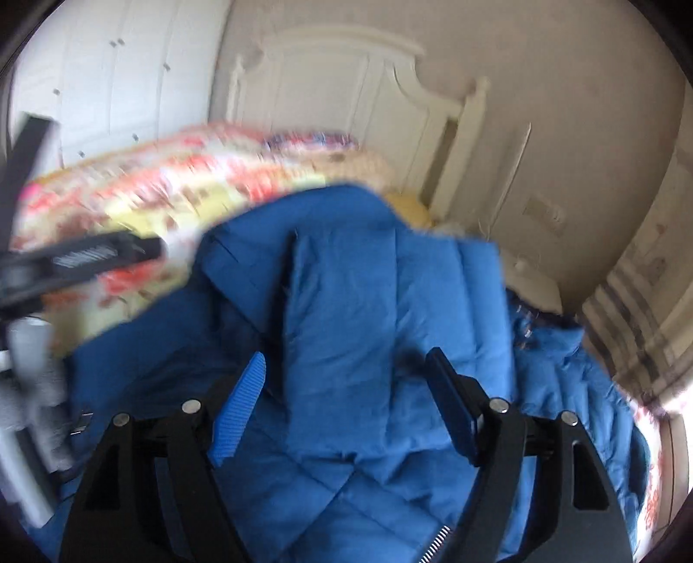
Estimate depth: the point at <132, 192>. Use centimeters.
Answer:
24.5 centimeters.
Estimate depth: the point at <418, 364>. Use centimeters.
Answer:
12.9 centimeters.
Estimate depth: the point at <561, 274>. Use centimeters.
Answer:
74.7 centimeters.
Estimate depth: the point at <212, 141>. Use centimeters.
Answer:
37.5 centimeters.
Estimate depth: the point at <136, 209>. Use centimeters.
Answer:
24.2 centimeters.
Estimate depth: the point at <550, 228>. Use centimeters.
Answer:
72.4 centimeters.
